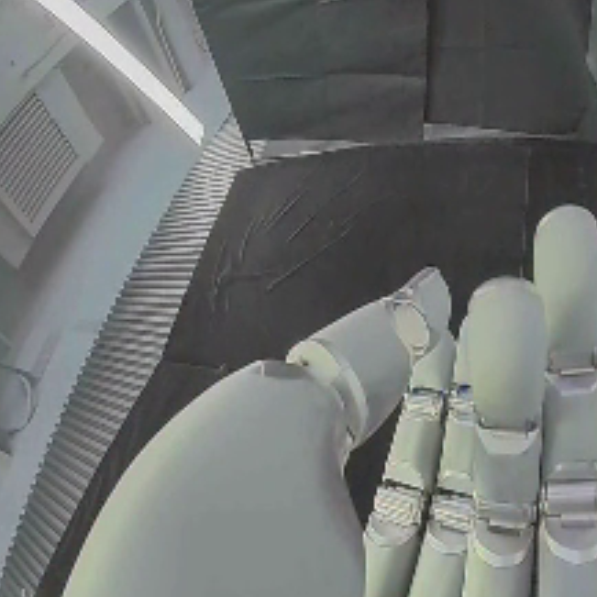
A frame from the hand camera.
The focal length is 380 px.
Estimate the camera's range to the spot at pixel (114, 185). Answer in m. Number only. 2.16
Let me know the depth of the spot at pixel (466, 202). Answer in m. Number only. 1.19
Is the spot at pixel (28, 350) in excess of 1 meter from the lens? Yep
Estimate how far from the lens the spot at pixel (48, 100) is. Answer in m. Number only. 1.83
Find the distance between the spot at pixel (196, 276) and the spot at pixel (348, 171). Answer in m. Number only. 0.72
